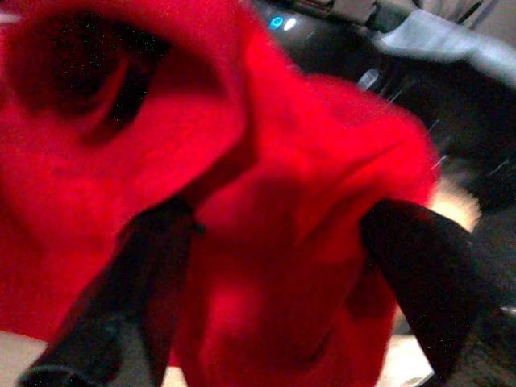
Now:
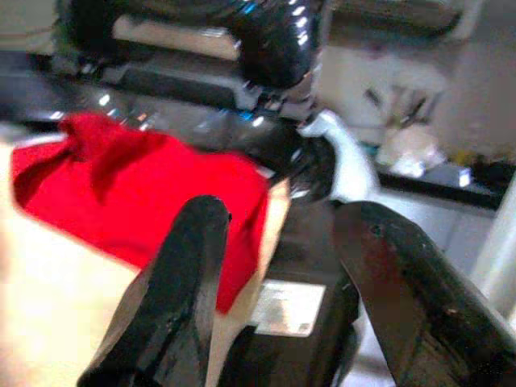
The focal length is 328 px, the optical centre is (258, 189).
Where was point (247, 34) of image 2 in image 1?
out of view
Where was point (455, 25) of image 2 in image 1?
out of view
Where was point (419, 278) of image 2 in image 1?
on the gripper
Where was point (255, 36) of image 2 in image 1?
out of view
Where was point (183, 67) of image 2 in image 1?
out of view
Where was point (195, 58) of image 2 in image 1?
out of view
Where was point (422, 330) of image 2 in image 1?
on the gripper
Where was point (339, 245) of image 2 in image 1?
on the gripper
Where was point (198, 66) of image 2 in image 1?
out of view
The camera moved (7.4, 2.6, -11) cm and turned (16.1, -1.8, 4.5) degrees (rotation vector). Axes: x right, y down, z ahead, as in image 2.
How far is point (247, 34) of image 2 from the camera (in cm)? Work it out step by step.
Match in image 1: out of view, so can't triangulate
Depth ≈ 49.0 cm
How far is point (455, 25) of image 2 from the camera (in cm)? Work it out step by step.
Match in image 1: out of view, so can't triangulate
Depth ≈ 106.2 cm
